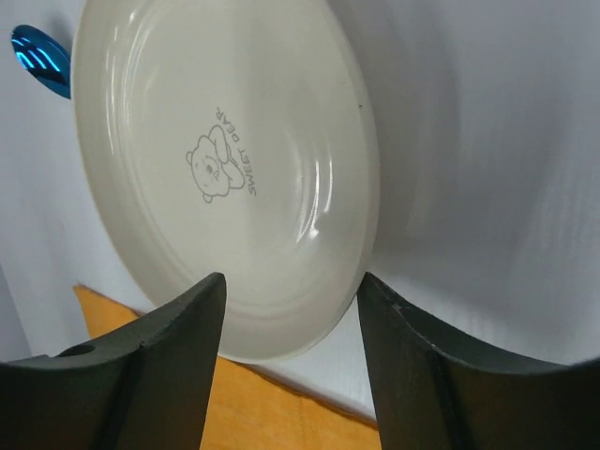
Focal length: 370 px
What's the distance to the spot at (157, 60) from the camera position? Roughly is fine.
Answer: The camera is 19 centimeters from the spot at (157, 60).
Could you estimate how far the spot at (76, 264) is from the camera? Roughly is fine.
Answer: I'd say 35 centimeters.
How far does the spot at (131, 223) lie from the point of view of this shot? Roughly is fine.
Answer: The spot at (131, 223) sits about 24 centimeters away.
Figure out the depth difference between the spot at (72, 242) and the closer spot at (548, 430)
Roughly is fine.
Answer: Something like 29 centimeters.
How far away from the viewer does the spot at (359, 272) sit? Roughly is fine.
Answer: The camera is 14 centimeters from the spot at (359, 272).
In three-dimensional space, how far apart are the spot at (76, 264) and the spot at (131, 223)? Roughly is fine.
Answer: Straight line: 16 centimeters.
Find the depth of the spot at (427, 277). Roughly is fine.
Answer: Close to 14 centimeters.
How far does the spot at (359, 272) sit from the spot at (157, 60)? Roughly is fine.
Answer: My estimate is 15 centimeters.
